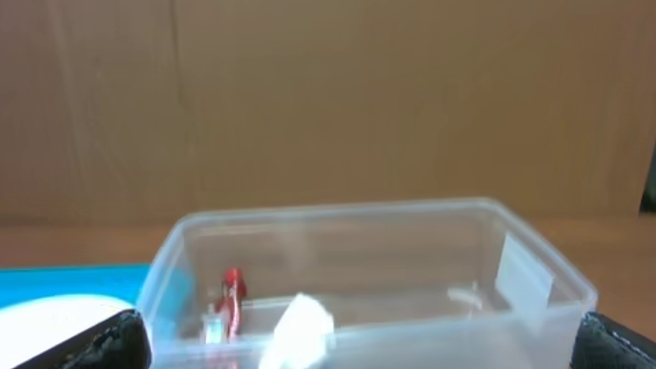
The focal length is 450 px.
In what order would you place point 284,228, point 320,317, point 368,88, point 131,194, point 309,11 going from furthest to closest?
1. point 131,194
2. point 368,88
3. point 309,11
4. point 284,228
5. point 320,317

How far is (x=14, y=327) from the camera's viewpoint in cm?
41.7

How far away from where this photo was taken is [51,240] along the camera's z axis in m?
0.61

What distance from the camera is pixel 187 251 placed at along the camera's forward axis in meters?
0.42

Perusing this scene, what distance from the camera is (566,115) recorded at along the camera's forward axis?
0.62 m

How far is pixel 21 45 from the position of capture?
568mm

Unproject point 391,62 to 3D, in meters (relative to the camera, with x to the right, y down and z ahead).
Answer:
(0.086, -0.163, 0.585)

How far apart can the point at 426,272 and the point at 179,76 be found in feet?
1.29

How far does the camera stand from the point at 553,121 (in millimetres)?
619

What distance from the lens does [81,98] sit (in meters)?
0.59

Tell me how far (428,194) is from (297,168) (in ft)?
0.65

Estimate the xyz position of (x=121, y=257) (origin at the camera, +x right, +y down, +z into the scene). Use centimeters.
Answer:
(-25.3, 8.9, 56.8)

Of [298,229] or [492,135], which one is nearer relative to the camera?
[298,229]

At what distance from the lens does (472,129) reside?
62.1cm

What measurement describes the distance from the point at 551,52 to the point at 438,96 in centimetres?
16.6

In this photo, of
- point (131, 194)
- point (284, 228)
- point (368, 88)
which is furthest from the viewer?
point (131, 194)

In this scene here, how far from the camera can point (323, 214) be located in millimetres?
447

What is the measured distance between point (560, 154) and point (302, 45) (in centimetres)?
40.6

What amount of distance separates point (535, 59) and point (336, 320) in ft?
1.43

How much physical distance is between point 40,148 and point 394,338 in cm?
55.8

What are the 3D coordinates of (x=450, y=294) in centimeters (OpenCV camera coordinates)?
(13.4, 11.9, 47.7)

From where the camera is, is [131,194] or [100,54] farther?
[131,194]

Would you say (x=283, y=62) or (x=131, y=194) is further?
(x=131, y=194)
